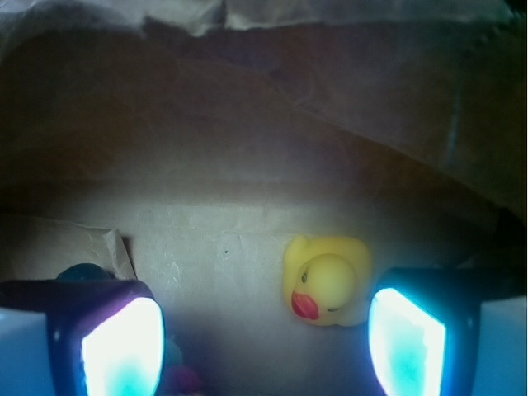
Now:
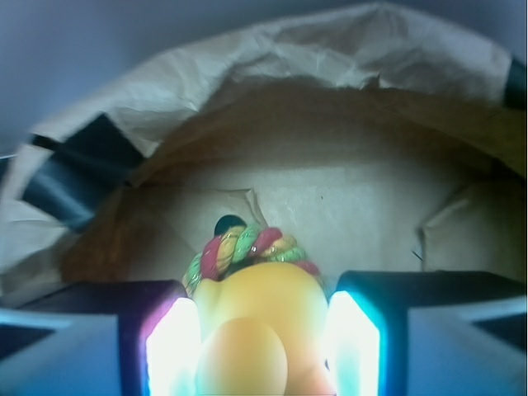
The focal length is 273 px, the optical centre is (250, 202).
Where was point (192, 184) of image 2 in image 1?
[52, 214]
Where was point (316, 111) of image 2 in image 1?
[210, 116]
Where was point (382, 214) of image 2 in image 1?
hidden
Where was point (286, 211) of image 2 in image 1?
[170, 268]
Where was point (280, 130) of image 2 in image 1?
[163, 144]
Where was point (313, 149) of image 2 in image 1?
[216, 177]
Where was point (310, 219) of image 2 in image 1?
[204, 284]
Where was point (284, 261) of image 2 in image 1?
hidden
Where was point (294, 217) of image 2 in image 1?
[180, 278]
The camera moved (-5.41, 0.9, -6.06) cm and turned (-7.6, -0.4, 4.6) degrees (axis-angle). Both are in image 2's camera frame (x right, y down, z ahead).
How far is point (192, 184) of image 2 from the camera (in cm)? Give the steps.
In image 1: (52, 214)
Lens distortion: too large to triangulate
Depth by eye ≈ 18.7 cm
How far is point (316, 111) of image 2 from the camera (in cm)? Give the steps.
In image 1: (210, 116)
Lens distortion: small
Without the rotation = (210, 116) rotated by (7.6, 0.4, -4.6) degrees = (201, 78)
Shift in x = 201 − 316 = -115 px
Pixels from centre = 201 − 250 = -49 px
Depth = (focal length × move right − pixels from centre × move ahead) ÷ shift = (273 × (-5.41) − (-49) × (-6.06)) ÷ (-115) = (-1476.93 − 296.94) ÷ (-115) = -1773.87 ÷ (-115) = 15.4 cm
